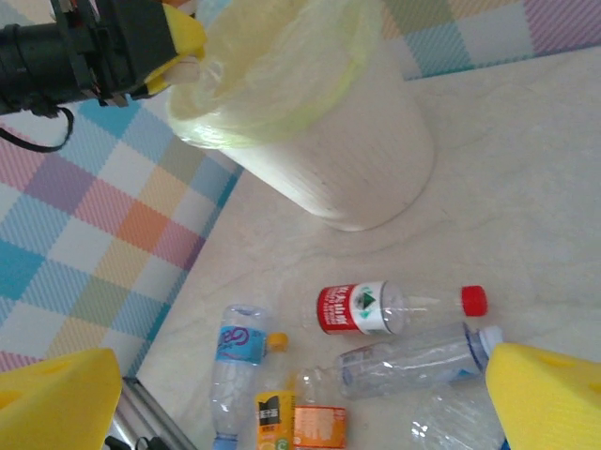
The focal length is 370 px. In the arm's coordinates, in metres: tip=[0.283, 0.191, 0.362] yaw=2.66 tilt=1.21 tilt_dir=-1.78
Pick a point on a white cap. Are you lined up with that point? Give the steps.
White cap: pixel (491, 335)
Spot straight below the gripper: below the image
Offset right in the image ≈ 0.005 m
Offset up in the image ≈ 0.102 m
Image right, in the arm's axes = (cos(yaw), sin(yaw)) = (cos(2.66), sin(2.66)) = (-0.886, 0.463)
Image up, in the arm's axes = (-sin(yaw), cos(yaw)) = (-0.463, -0.886)
Move = offset right * image right + offset up * image up = 0.005 * (-0.886, 0.463) + 0.102 * (-0.463, -0.886) = (-0.052, -0.088) m
Target = tip + move = (0.283, 0.191) + (-0.052, -0.088) = (0.231, 0.103) m
Length of the move = sqrt((-0.052)^2 + (-0.088)^2) = 0.102 m
Lined up (within 0.02 m)? 0.102 >= 0.02, so no
